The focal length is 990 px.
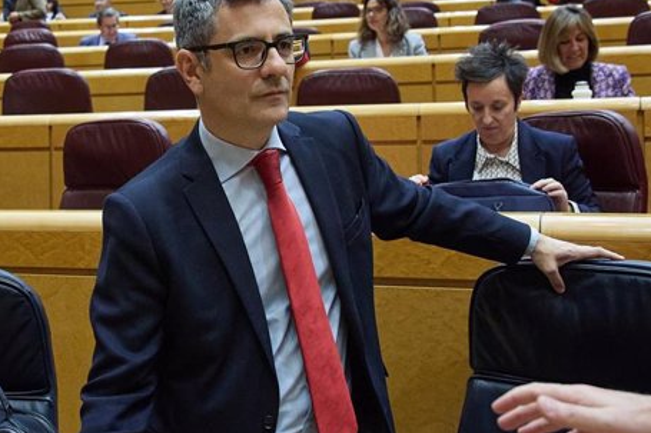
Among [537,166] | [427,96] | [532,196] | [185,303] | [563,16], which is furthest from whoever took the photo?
[427,96]

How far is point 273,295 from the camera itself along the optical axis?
1027mm

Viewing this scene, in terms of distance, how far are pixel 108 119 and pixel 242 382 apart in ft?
5.60

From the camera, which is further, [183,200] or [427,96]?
[427,96]

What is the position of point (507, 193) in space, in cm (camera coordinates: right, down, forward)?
(30, -4, 165)

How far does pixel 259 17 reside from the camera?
3.24 feet

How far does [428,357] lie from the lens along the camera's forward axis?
139cm

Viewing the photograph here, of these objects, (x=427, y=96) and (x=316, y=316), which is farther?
(x=427, y=96)

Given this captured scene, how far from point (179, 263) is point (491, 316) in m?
0.39

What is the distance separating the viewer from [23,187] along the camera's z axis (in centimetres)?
303

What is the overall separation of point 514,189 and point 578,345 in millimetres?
598

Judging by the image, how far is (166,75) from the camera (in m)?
3.49

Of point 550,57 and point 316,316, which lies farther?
point 550,57

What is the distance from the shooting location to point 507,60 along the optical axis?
2034 millimetres

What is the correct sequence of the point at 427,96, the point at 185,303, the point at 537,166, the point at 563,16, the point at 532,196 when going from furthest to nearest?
the point at 427,96
the point at 563,16
the point at 537,166
the point at 532,196
the point at 185,303

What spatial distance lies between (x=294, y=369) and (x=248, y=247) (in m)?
0.13

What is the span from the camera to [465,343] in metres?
1.37

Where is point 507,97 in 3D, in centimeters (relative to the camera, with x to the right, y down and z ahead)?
(37, -24, 203)

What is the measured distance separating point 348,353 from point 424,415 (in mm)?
357

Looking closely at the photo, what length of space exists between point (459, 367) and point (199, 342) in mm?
501

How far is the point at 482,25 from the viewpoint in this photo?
4894 millimetres

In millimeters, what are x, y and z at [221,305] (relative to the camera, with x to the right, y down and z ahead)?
(-103, 88, 986)

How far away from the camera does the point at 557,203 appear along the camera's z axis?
5.69 ft
